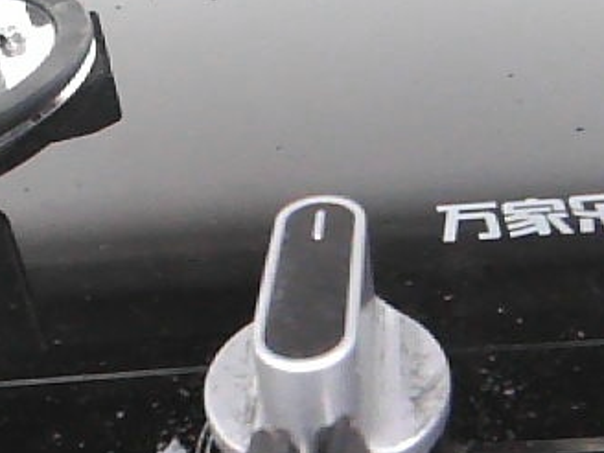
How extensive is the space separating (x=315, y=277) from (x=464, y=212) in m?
0.099

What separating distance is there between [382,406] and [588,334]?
0.207 feet

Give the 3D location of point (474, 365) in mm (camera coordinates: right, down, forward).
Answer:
(35, 29, 186)

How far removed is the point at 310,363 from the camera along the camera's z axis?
0.431 feet

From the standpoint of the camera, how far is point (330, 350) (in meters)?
0.133

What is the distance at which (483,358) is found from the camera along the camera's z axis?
188 mm

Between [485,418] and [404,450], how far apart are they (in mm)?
33

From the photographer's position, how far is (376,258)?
222 millimetres

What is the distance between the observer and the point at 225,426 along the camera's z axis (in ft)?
0.503

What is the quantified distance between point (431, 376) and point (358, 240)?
27 mm

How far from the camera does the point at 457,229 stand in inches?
9.08

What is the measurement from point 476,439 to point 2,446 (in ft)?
0.305

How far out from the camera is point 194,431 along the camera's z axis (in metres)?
0.178

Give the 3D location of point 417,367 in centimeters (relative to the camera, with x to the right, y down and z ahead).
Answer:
(2.0, 2.5, 15.9)

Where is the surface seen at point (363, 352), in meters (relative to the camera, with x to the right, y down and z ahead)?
(0.010, 0.020, 0.142)

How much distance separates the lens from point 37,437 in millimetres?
182

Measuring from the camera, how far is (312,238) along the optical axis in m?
0.156
